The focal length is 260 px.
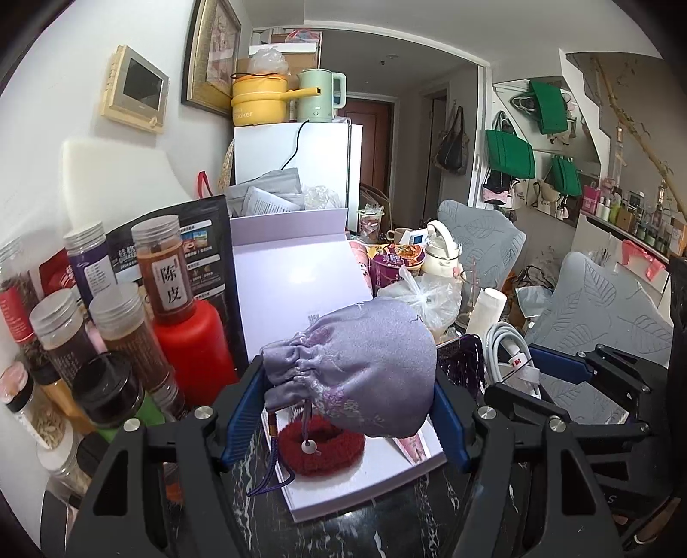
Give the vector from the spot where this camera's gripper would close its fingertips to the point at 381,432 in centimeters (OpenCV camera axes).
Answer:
(1.5, 1.8, -4.4)

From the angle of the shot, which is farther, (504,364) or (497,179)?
(497,179)

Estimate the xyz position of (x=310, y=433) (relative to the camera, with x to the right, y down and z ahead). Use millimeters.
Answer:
(-36, 161, 265)

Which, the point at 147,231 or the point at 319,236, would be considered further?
the point at 319,236

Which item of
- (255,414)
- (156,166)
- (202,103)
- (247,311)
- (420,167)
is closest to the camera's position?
(255,414)

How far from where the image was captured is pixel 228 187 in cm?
57.2

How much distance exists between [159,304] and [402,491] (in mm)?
355

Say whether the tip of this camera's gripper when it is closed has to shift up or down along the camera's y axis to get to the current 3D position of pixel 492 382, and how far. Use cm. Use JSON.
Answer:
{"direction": "down", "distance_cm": 2.0}

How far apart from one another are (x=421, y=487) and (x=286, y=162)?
103.2cm

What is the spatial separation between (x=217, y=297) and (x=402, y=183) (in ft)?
11.647

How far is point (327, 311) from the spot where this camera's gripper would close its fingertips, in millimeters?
288

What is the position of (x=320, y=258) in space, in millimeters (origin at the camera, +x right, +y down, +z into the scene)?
(-38, -58, 475)

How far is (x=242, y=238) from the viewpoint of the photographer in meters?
0.447

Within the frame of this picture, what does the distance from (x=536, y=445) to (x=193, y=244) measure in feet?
1.346

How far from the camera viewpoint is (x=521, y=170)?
1.434 metres

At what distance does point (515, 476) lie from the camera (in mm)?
231

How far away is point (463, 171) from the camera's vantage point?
5.913 ft

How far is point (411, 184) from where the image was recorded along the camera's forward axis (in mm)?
3211

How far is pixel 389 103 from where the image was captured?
9.974ft

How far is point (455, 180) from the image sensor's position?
6.559ft

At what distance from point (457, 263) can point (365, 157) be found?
3.502m

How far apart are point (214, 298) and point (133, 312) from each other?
0.192 m

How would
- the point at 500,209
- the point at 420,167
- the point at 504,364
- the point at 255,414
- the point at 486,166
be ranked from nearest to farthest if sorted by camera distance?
the point at 255,414 → the point at 504,364 → the point at 486,166 → the point at 500,209 → the point at 420,167

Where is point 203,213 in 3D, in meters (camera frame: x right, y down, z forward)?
(-0.202, -0.112, 0.337)

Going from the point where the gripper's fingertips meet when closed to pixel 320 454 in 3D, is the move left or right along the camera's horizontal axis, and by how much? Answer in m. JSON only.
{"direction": "left", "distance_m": 0.022}

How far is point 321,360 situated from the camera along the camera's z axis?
0.292ft
